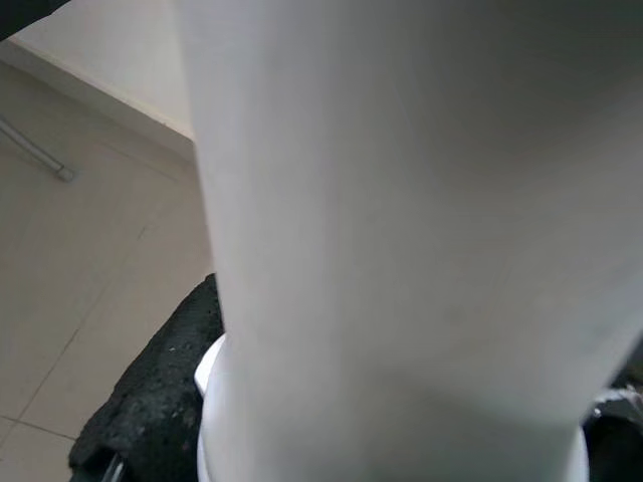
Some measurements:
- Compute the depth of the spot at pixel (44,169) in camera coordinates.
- Roughly 80.3 cm
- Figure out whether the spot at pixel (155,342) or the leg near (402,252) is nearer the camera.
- The leg near (402,252)
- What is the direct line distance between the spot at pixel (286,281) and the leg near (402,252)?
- Roughly 1.7 cm
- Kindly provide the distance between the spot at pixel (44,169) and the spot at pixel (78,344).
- Roughly 35.8 cm
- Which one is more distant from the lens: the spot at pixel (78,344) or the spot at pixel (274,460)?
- The spot at pixel (78,344)
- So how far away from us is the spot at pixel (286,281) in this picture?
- Roughly 5.4 cm
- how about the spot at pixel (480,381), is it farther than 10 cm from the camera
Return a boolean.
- False
